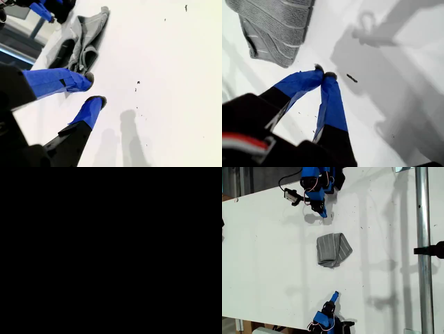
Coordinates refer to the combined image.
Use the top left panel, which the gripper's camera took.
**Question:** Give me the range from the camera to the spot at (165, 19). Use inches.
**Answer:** Estimated at 7.2 in.

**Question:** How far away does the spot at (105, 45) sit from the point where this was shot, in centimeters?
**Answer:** It's about 26.6 cm away.

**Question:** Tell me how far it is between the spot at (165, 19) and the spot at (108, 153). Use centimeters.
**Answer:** Around 16.1 cm.

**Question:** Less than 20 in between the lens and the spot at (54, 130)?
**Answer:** yes

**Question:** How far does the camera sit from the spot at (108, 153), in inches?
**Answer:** Maybe 6.4 in.

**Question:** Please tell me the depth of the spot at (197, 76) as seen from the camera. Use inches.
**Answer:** The camera is 4.9 in from the spot at (197, 76).

